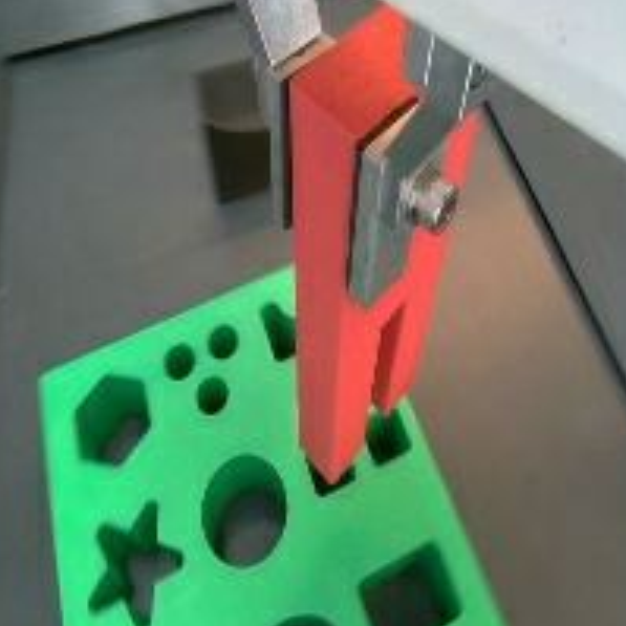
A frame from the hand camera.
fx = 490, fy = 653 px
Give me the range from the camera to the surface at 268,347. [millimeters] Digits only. 346
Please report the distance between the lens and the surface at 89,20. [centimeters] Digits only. 56.1
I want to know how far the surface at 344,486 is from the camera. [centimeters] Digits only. 33.6
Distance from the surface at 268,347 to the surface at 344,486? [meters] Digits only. 0.089
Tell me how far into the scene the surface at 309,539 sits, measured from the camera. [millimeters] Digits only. 291
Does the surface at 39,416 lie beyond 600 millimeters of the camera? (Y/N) N.
